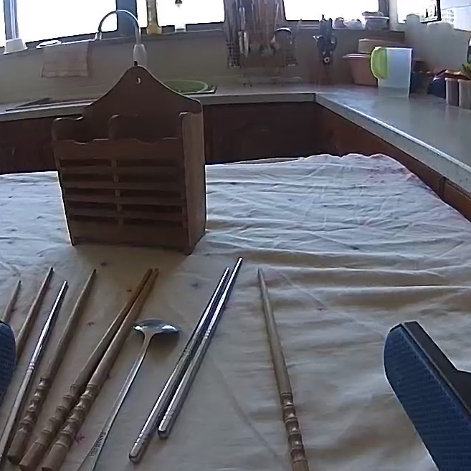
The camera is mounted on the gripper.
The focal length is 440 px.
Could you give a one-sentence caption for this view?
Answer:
Chopsticks and other utensils are laid out on a cloth-covered table in a kitchen.
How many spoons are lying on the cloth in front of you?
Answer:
Just one
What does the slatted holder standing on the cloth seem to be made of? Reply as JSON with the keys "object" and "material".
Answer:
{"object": "slatted holder", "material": "wood"}
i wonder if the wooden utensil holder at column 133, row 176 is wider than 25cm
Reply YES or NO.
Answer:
NO
